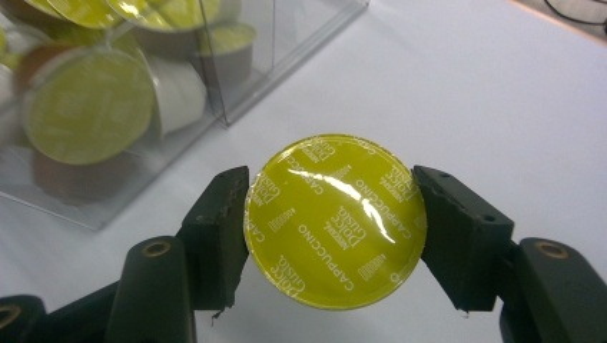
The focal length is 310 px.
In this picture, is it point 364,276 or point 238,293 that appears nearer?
point 364,276

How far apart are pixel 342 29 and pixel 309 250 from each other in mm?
244

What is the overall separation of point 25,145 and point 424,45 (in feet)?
0.94

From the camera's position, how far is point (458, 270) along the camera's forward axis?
0.245 feet

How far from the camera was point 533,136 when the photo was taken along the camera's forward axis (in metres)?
0.24

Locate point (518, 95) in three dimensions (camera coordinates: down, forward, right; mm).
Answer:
(-64, 259, 181)

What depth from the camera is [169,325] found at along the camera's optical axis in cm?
4.8

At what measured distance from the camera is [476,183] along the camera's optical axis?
0.22 meters

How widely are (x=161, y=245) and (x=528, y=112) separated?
29.0 centimetres

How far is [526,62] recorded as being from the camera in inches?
10.99

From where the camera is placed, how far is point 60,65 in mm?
109

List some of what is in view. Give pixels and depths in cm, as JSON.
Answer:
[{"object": "yellow-lidded coffee capsule", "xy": [337, 220], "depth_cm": 8.8}]

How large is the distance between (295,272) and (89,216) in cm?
14.3

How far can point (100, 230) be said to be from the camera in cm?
18.0

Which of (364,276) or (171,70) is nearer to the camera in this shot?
(364,276)

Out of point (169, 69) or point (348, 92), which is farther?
point (348, 92)

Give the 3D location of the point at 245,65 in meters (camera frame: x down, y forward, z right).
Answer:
(-0.068, 0.199, -0.037)

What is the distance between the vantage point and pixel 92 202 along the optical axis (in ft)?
0.54
